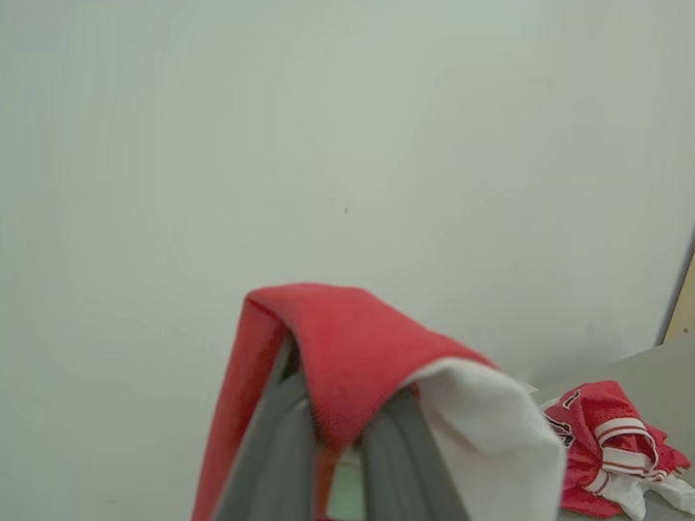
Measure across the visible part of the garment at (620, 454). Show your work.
True span ≈ 14.8 cm
Edge pixels: (607, 381), (633, 519)
Span in the image = √((633 − 607)² + (519 − 381)²) = 140 px
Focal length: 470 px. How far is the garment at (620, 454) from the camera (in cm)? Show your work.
Depth = focal length × true span / span in the image = 470 × 14.8 / 140 = 49.7 cm
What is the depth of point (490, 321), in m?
1.014
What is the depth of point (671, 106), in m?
1.186
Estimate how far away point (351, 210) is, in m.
0.725
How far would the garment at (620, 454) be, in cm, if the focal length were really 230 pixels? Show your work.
Depth = focal length × true span / span in the image = 230 × 14.8 / 140 = 24.3 cm
